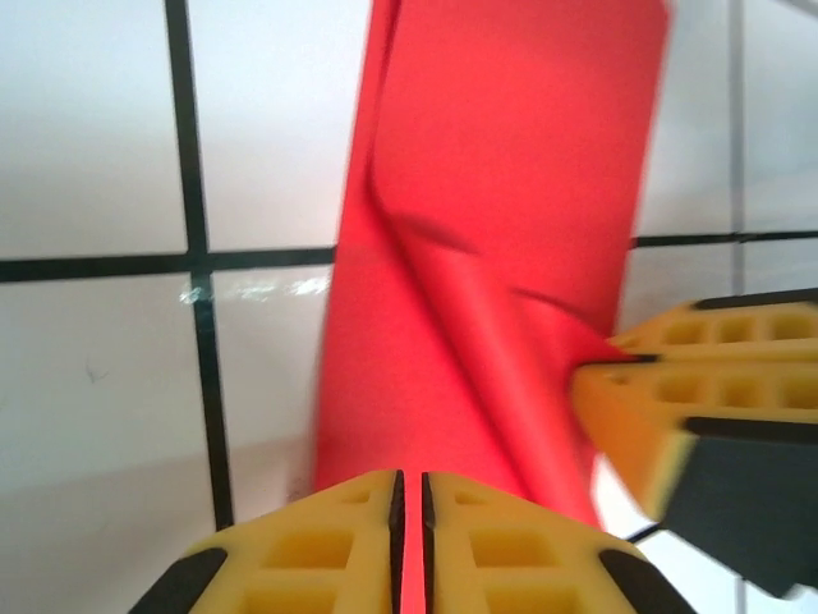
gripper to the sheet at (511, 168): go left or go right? right
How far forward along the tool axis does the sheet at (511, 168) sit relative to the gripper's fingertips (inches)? 2.7
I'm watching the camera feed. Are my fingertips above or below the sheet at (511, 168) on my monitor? below
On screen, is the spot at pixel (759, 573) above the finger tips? no
